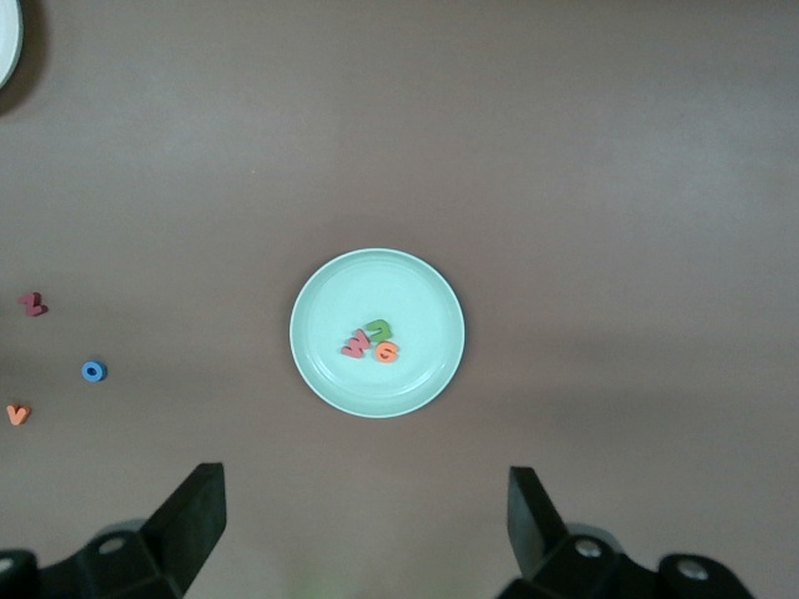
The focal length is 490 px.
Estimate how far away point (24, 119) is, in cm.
53.1
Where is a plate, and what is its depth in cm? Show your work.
Location: (362, 287)
Edges: (290, 333), (463, 333)
Span in the image = 463 - 290 = 173 px
Real span ~ 19.7 cm
Depth = focal length * real span / span in the image = 490 * 19.7 / 173 = 55.8 cm
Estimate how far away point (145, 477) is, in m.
0.610
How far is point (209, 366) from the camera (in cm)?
58.2
